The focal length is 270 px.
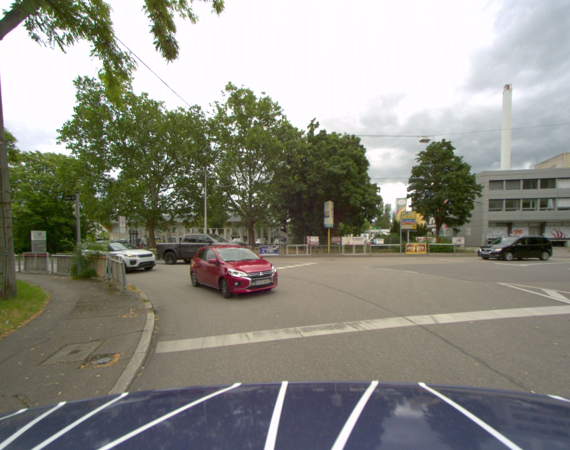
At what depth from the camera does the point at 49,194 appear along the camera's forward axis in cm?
3238

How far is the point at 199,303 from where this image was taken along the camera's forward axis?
7.60 meters

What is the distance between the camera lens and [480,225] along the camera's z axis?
148 feet

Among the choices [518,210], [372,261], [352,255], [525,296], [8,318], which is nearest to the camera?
[8,318]

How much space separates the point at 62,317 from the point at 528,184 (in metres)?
64.5

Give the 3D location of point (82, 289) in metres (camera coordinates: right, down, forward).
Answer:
(-7.13, 2.27, 9.19)

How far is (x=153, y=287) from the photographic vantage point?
1012 cm

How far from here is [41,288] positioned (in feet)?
30.4

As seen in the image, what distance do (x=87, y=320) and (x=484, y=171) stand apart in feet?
180

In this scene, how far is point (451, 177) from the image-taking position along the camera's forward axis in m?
25.4

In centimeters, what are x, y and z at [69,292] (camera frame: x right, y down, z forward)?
(-706, 222, 856)

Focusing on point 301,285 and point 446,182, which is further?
point 446,182

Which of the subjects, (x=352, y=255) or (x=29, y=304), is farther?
(x=352, y=255)

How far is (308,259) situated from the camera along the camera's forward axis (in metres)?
20.5

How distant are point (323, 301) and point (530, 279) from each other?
8.79 meters

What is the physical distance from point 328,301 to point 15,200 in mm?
40423

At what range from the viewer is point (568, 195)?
4254cm

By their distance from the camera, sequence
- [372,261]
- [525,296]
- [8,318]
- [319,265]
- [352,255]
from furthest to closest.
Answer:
1. [352,255]
2. [372,261]
3. [319,265]
4. [525,296]
5. [8,318]

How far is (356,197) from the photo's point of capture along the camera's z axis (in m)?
25.9

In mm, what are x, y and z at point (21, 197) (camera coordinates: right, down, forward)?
(-30279, -3092, 31076)

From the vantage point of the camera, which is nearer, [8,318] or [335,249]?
[8,318]

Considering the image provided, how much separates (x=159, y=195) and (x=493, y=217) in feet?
170

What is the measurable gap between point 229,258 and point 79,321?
4349mm
